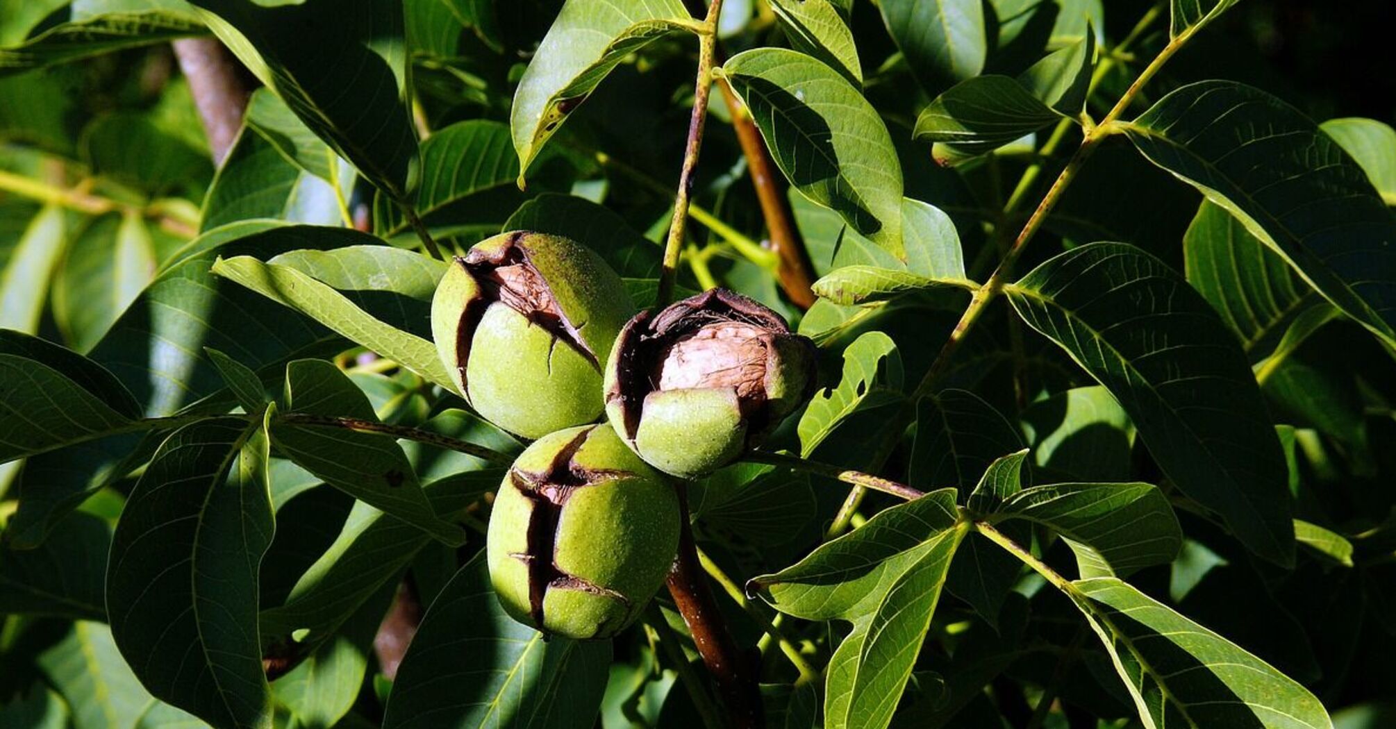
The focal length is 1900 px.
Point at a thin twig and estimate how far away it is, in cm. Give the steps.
Position in the image: (398, 434)
Edge pixels: (281, 415), (512, 459)
Size in the image = sqrt((512 - 281)^2 + (459 - 415)^2) = 235 px
True size ≈ 5.9 cm
Depth = focal length * true size / size in the image = 1900 * 5.9 / 235 = 47.7 cm
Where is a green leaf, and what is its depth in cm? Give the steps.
Position in the image: (1170, 380)
Edge pixels: (1067, 252), (1293, 559)
Size in the image = sqrt((1293 - 1067)^2 + (559 - 252)^2) = 381 px
True size ≈ 9.8 cm
Depth = focal length * true size / size in the image = 1900 * 9.8 / 381 = 48.9 cm
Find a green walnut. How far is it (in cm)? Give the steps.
Position in the image: (581, 535)
Edge pixels: (559, 633), (603, 423)
Size in the image = sqrt((603 - 559)^2 + (633 - 423)^2) = 215 px
True size ≈ 4.9 cm
Depth = focal length * true size / size in the image = 1900 * 4.9 / 215 = 43.3 cm
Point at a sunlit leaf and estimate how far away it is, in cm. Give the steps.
Position in the image: (492, 668)
Edge pixels: (405, 657), (603, 684)
Size in the image = sqrt((603 - 405)^2 + (684 - 657)^2) = 200 px
True size ≈ 5.2 cm
Depth = focal length * true size / size in the image = 1900 * 5.2 / 200 = 49.4 cm
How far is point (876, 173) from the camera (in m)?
0.477
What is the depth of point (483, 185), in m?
0.612
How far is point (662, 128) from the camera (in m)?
0.659
